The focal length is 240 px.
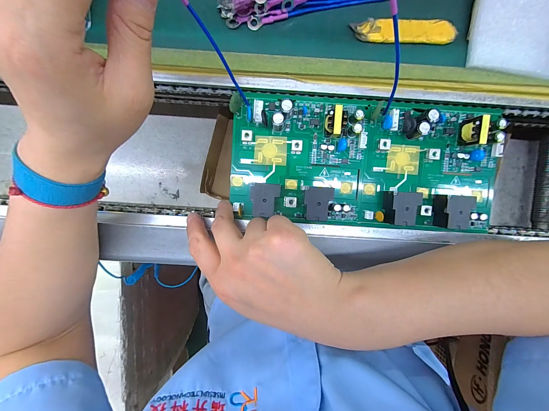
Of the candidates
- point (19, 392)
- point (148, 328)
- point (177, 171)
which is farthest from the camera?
point (148, 328)

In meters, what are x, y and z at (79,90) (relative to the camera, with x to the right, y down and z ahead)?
(-0.090, -0.053, 0.111)

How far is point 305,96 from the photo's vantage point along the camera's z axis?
23.5cm

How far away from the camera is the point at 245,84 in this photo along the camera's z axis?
226 mm

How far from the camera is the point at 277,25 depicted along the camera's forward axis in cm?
21.8

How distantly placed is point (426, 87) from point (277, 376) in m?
0.289

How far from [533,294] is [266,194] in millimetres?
199

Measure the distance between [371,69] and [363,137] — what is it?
0.060 metres

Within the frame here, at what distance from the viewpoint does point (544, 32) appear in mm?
208

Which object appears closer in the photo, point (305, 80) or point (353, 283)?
point (353, 283)

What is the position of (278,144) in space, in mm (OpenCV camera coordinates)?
(4, -59, 235)

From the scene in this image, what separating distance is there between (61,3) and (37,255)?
6.77 inches

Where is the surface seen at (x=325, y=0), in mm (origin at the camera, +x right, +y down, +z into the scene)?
(45, -185, 216)

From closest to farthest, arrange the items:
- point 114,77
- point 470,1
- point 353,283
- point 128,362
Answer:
point 114,77
point 353,283
point 470,1
point 128,362

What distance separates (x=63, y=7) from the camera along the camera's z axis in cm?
9.0

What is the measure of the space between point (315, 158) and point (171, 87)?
0.512 ft

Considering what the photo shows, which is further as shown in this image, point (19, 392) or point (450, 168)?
point (450, 168)

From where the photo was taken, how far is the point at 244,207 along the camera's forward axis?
9.40 inches

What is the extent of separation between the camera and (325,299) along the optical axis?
151 millimetres

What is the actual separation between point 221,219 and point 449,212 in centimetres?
20.4

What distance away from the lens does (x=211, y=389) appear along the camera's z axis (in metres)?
0.195

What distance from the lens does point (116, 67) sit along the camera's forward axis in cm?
12.0

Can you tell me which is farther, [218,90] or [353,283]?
[218,90]
